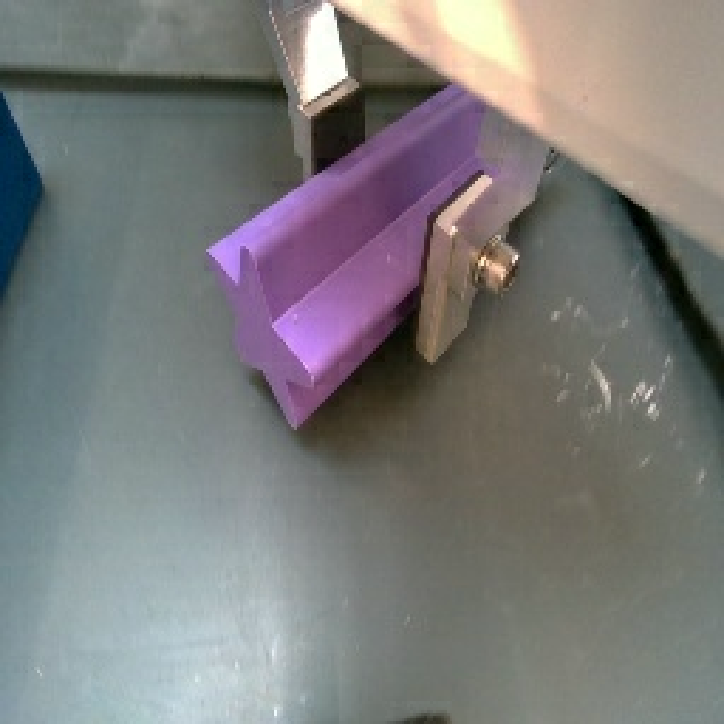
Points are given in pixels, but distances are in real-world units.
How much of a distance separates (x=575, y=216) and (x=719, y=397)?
0.076m

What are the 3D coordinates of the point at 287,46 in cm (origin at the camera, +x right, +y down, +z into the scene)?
(-1.8, -6.5, 11.9)

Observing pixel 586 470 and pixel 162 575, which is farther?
pixel 586 470

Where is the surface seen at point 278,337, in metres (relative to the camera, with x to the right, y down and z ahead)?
(-0.018, -0.005, 0.109)

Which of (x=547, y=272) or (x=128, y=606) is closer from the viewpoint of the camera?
(x=128, y=606)

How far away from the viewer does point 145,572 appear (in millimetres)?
114

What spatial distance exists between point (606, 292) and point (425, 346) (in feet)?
0.308

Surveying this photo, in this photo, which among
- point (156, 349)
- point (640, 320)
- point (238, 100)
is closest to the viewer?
point (156, 349)

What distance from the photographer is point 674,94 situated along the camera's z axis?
5.2cm

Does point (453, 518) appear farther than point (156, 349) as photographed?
No

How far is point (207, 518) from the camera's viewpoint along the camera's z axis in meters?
0.121

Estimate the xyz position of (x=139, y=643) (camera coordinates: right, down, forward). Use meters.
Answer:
(-0.051, 0.050, 0.106)

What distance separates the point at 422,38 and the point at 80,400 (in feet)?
0.407

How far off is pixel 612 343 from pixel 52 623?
7.22 inches

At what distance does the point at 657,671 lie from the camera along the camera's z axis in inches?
4.34

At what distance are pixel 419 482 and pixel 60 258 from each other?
0.468 ft

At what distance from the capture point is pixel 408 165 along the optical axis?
0.449ft

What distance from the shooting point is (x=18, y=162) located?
0.534 ft

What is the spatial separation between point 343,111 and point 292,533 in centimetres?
9.3

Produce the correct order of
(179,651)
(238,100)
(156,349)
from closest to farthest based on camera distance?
(179,651) → (156,349) → (238,100)

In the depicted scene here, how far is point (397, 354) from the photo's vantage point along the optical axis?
0.496ft

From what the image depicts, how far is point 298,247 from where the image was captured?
0.366ft

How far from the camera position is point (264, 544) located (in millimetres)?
119
